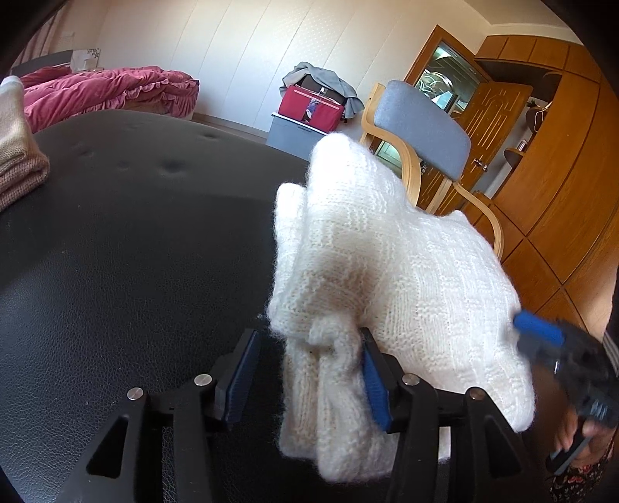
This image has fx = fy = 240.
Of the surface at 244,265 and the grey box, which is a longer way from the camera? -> the grey box
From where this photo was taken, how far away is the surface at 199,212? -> around 7.2 in
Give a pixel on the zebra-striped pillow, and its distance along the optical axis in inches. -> I can't see the zebra-striped pillow here.
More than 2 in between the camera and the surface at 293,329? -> yes
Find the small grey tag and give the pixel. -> I don't see any small grey tag in this image.
